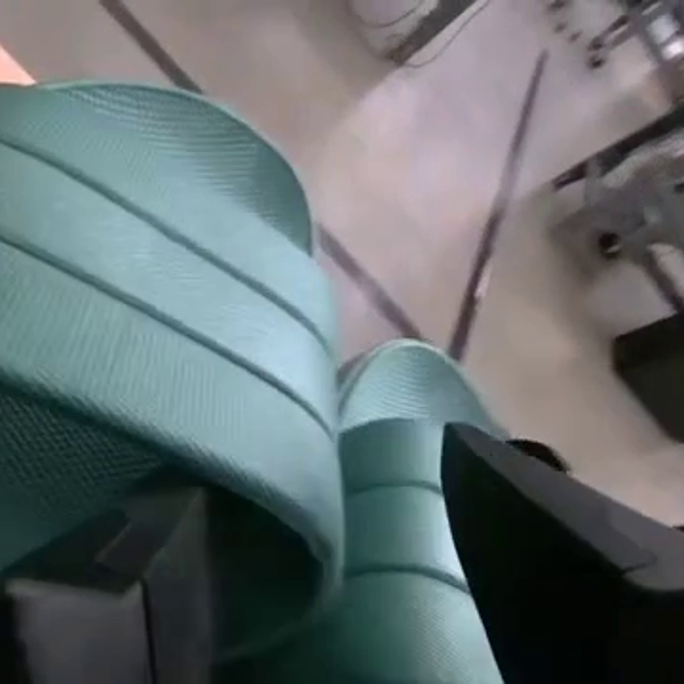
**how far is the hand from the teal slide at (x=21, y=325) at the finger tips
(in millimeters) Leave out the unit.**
57

